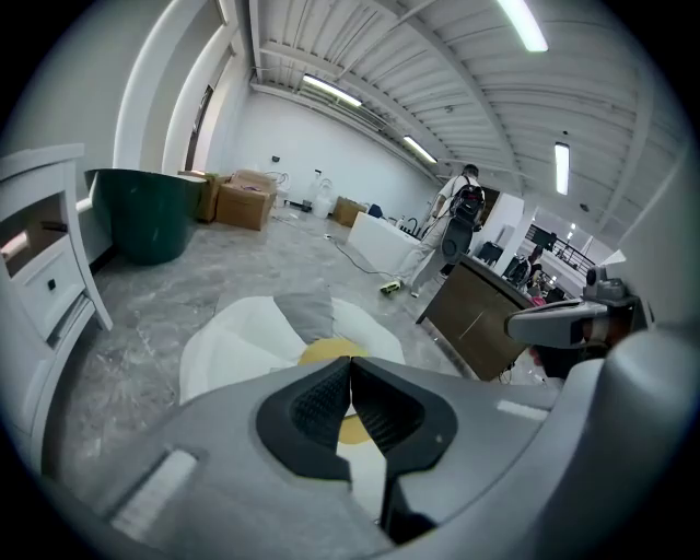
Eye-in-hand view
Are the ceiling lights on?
Yes, the long ceiling lights are glowing white.
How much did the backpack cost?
Can't tell from the photo.
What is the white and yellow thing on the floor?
It looks like a flower-shaped rug or mat with white petals and a yellow center.
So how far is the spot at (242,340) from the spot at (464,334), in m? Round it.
1.3 m
